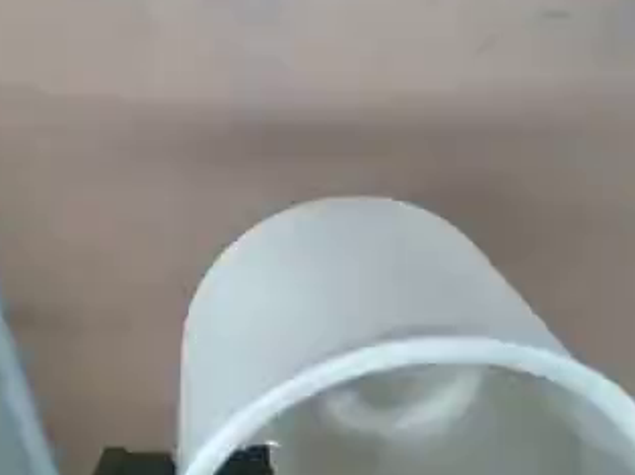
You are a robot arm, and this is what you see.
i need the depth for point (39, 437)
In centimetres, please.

47.7 cm.

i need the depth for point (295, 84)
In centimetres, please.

42.3 cm.

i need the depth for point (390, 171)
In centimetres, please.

43.4 cm.

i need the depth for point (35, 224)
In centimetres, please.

44.8 cm.

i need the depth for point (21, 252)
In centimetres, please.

45.3 cm.

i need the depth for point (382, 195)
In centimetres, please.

43.7 cm.

